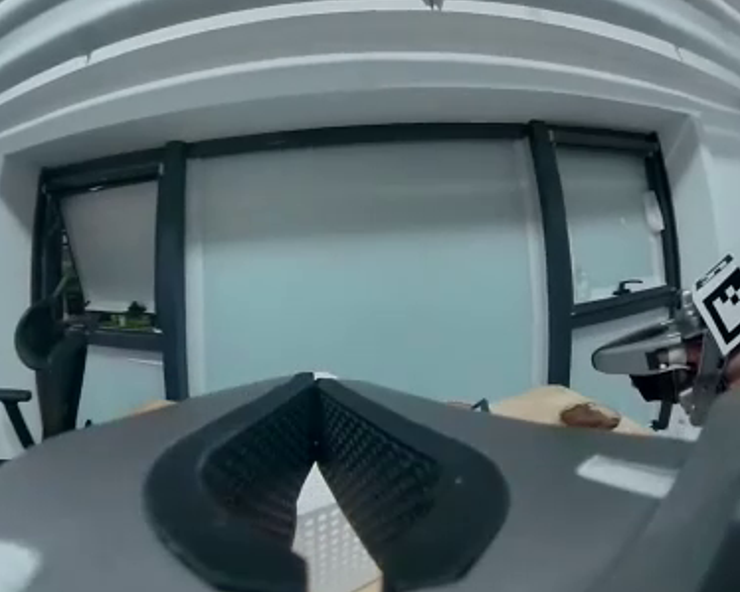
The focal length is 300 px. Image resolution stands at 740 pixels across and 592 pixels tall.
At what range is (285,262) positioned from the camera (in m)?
1.257

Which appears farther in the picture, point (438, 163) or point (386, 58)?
point (438, 163)

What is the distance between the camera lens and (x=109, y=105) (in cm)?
77.2

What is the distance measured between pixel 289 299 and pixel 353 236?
1.286ft

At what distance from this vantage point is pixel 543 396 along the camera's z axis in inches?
37.70

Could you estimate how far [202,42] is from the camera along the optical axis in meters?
0.723

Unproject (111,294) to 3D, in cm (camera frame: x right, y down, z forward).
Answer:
(-149.8, 5.8, 137.5)

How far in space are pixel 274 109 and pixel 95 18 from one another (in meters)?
0.735

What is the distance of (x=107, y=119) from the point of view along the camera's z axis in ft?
2.541

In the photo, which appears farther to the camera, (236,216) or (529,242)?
(529,242)

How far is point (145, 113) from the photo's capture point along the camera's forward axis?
794mm

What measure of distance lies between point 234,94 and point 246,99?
0.186ft

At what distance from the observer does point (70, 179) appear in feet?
3.326

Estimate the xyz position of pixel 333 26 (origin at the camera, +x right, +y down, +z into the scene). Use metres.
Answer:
(-0.091, -0.937, 0.780)

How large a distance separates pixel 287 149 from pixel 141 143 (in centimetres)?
71.8

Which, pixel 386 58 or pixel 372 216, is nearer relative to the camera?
pixel 386 58

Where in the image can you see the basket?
(329,551)

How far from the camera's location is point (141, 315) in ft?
4.545
